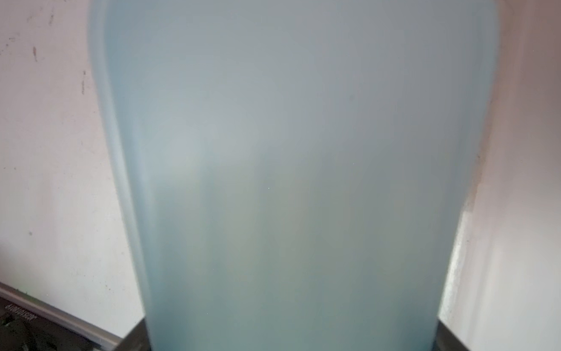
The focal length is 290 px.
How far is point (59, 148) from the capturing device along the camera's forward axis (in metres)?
0.259

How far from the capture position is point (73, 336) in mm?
304

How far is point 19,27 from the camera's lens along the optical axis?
0.805 ft

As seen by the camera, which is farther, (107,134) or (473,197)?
(107,134)

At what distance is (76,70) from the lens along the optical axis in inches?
9.13

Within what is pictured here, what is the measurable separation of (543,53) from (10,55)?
1.249ft

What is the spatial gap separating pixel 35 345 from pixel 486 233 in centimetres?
42.9

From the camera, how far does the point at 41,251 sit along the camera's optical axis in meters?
0.302

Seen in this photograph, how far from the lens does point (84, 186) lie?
25.7 cm

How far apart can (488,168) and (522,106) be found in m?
0.030

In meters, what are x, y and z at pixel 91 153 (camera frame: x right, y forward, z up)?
(-0.156, 0.245, 0.017)

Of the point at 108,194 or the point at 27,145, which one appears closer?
the point at 108,194

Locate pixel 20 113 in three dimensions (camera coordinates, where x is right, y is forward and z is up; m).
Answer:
(-0.234, 0.268, 0.053)

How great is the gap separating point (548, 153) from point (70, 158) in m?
0.332

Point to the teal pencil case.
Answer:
(289, 129)

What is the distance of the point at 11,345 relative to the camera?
0.319m

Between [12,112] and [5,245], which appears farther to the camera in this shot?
[5,245]

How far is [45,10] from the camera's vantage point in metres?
0.230
